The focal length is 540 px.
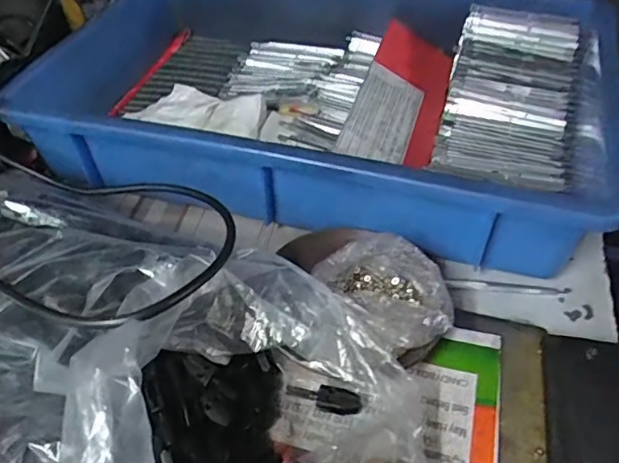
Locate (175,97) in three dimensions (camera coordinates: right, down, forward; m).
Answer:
(-0.128, -0.126, 0.517)

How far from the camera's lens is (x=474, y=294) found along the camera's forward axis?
0.361 m

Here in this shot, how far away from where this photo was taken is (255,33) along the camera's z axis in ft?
1.974

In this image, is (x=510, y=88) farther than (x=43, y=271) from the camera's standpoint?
Yes

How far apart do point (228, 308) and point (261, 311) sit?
1.9cm

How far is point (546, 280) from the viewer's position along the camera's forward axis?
1.202 ft

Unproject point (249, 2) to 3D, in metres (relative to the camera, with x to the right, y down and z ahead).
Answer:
(-0.065, -0.241, 0.590)

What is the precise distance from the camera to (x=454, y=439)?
0.288 metres

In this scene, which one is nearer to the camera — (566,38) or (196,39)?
(566,38)

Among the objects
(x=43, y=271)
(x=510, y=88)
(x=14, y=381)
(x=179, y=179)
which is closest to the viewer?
(x=14, y=381)

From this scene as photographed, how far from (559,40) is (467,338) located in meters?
0.297

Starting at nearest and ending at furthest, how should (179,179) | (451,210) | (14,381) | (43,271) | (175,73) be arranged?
(14,381) < (43,271) < (451,210) < (179,179) < (175,73)

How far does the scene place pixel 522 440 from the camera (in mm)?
290

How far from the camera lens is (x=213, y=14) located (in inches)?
23.71

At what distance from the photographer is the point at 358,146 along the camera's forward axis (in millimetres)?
408

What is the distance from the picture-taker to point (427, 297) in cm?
33.5

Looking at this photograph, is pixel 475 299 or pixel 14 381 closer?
pixel 14 381

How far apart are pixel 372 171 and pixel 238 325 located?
0.122 metres

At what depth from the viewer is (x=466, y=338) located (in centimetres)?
33.3

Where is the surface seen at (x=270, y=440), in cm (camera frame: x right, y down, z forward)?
(-2.2, 11.5, 28.6)

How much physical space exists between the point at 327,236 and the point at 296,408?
125 millimetres

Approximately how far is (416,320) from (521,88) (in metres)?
0.250

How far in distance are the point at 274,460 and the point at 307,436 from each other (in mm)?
28
